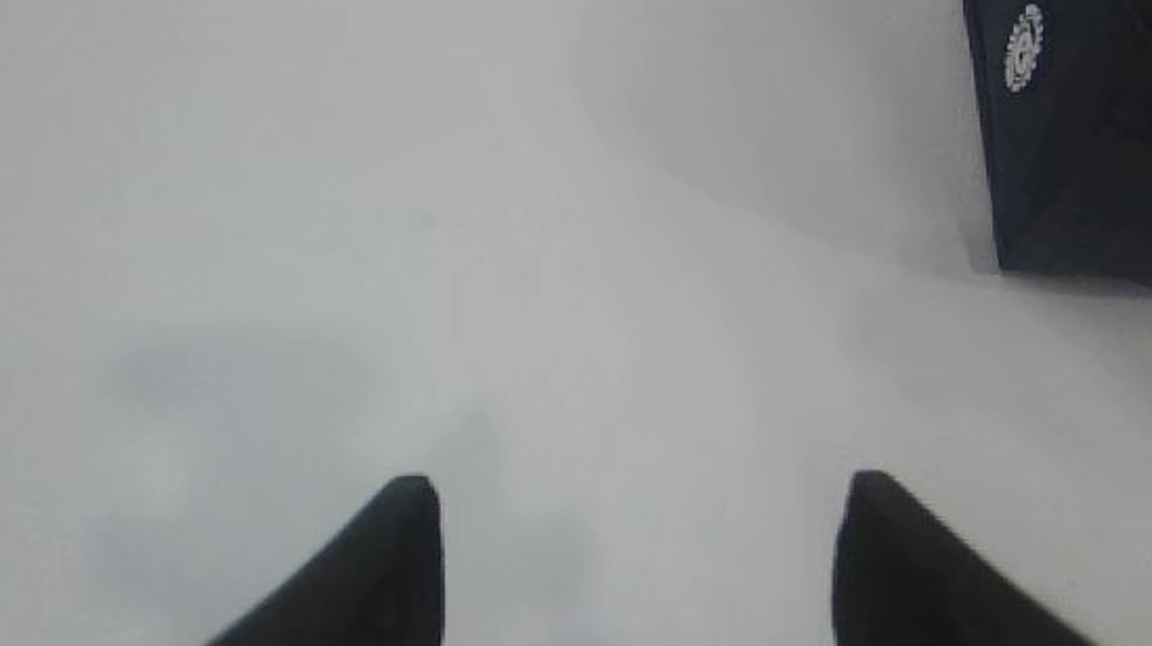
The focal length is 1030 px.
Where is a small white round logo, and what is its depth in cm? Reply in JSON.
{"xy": [1029, 30], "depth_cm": 43.1}
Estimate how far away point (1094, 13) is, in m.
0.369
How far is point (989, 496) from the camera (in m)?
0.394
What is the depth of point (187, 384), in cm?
45.2
